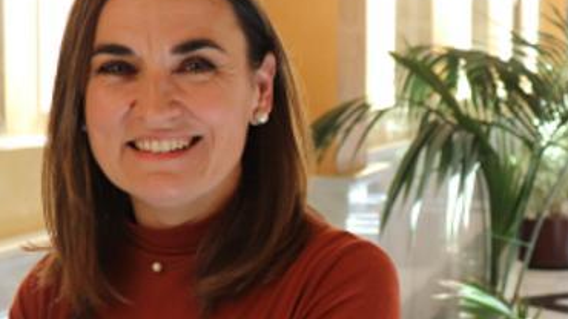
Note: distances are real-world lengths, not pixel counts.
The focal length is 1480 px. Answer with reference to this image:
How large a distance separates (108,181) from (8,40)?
1.88 metres

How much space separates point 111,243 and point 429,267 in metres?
6.53

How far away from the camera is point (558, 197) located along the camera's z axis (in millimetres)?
4924

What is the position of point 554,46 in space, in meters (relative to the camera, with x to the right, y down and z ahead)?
(0.90, -0.38, 4.85)

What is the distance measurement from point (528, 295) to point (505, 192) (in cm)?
524

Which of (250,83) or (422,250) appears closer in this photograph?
(250,83)

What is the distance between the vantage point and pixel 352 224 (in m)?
5.73

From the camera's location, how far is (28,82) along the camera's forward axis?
3647mm

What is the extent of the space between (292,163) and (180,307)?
0.70 ft

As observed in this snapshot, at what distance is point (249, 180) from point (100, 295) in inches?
8.2

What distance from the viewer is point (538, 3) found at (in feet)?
53.5

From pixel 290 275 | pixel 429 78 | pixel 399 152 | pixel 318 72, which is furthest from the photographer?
pixel 399 152

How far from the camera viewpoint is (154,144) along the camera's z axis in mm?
1582

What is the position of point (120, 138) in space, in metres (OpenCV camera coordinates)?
(-0.17, -0.02, 1.60)

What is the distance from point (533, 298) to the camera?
9177 millimetres

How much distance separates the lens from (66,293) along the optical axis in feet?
5.35

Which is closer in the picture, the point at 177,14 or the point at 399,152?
the point at 177,14

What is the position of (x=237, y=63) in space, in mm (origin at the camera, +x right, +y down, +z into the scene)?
(-50, -103, 1607)

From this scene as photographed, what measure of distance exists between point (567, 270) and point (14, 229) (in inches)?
303

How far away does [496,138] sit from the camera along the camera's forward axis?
4.68 meters

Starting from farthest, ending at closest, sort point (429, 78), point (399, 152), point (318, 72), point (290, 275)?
point (399, 152) > point (318, 72) > point (429, 78) > point (290, 275)

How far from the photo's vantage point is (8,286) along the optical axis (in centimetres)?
299

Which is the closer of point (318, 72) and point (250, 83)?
point (250, 83)
